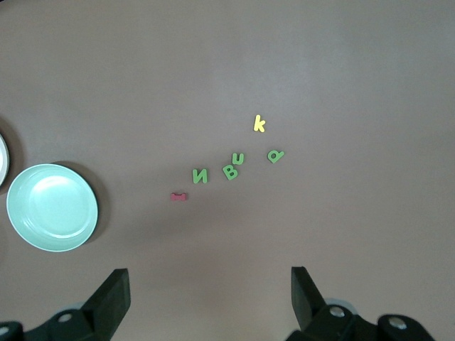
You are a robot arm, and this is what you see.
The small green letter @ [274, 155] is positioned to the gripper's right.
In the camera picture, the vertical way to aim at the small green letter @ [274, 155] is up.
The image puts the small green letter @ [274, 155] at a depth of 58.9 centimetres.
